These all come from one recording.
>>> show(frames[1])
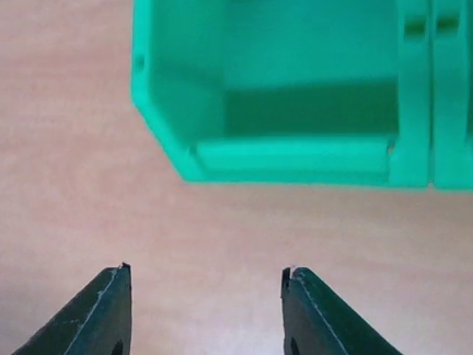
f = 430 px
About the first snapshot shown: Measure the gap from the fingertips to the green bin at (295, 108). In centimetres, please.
15.9 cm

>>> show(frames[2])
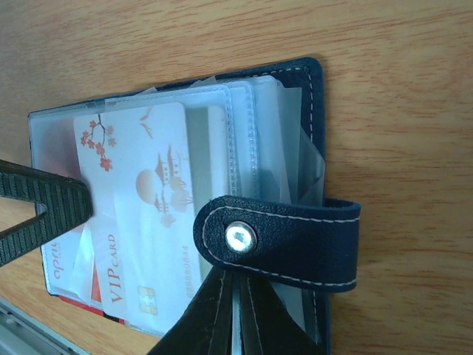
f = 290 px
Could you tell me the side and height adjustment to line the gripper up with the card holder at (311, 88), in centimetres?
2.1 cm right and 5.9 cm up

